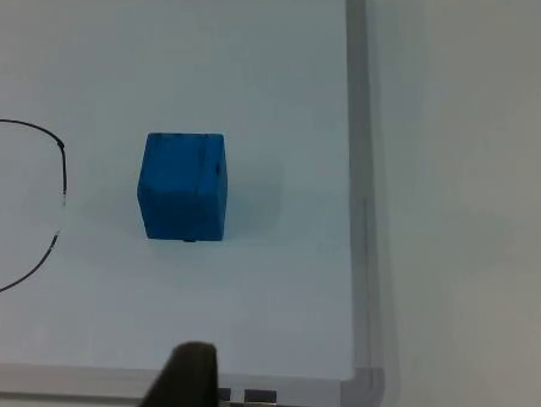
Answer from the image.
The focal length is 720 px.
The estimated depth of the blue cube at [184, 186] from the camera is 42.9 cm.
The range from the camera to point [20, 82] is 57.0 cm.
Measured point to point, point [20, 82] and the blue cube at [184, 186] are 22.0 cm apart.
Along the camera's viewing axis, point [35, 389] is 40.7 cm out.
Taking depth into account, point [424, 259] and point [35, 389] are 24.5 cm apart.
